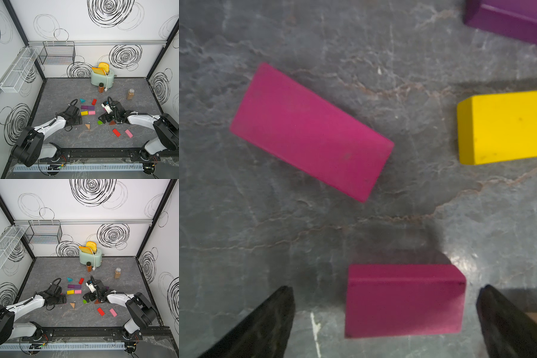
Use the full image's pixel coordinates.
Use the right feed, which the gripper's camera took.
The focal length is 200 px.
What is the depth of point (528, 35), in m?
0.10
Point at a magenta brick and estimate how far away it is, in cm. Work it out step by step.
Position in the image: (405, 301)
Edges: (346, 301), (464, 301)
Span in the image = 464 - 346 = 118 px
True span ≈ 5.9 cm
Distance from the camera = focal length · true span / span in the image = 200 · 5.9 / 118 = 10.0 cm
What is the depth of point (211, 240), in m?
0.09
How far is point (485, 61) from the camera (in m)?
0.11
